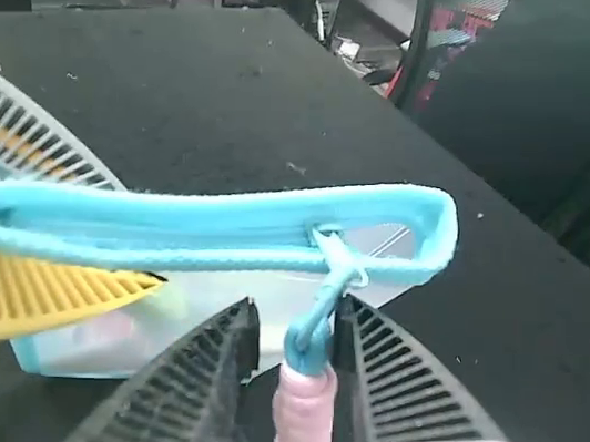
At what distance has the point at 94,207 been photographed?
0.14m

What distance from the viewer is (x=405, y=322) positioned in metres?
0.36

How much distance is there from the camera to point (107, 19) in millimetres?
554

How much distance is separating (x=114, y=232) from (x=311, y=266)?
2.30 inches

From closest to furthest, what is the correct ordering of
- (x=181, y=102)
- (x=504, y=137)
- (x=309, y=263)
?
(x=309, y=263)
(x=181, y=102)
(x=504, y=137)

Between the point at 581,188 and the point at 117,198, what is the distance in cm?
72.9

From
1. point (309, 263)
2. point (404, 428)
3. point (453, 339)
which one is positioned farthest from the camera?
point (453, 339)

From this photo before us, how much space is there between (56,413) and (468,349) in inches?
10.31

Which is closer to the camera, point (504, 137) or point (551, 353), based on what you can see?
point (551, 353)

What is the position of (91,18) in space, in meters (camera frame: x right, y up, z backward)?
(-0.219, 0.219, -0.549)

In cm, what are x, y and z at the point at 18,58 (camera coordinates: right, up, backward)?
(-25.7, 15.2, -47.4)

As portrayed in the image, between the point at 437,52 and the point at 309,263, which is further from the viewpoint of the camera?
the point at 437,52

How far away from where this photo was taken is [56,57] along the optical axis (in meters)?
0.49

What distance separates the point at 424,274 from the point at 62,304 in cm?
10.4

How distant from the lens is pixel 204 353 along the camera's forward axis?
106 millimetres

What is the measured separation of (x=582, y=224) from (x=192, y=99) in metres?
0.59

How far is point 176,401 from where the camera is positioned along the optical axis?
92 millimetres

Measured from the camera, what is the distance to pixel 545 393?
339 millimetres

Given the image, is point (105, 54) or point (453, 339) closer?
point (453, 339)

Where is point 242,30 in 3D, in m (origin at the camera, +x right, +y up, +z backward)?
(-0.063, 0.227, -0.603)

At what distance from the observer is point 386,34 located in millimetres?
2219

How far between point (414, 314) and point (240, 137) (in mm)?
221

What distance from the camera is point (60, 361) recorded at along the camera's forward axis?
266 mm
